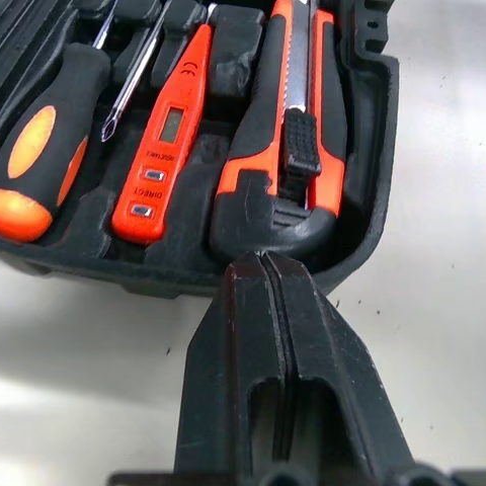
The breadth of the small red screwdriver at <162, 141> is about 1.6 centimetres.
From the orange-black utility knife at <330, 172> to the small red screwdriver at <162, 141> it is 5.6 centimetres.
